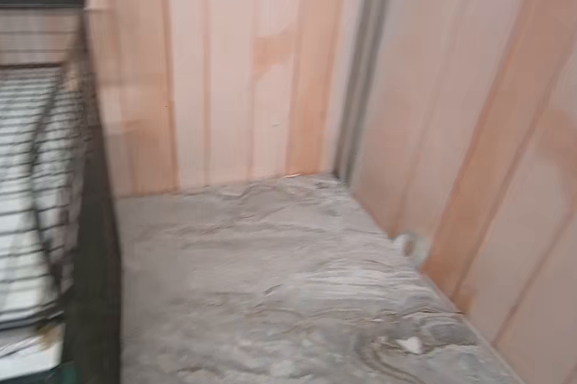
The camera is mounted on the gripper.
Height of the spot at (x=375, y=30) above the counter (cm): 21
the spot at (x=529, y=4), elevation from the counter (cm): 27
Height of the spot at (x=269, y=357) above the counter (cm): 0
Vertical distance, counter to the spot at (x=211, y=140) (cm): 6
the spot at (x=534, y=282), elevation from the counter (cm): 6
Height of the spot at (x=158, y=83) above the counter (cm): 15
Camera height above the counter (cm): 31
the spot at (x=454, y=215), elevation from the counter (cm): 6
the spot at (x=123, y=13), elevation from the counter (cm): 23
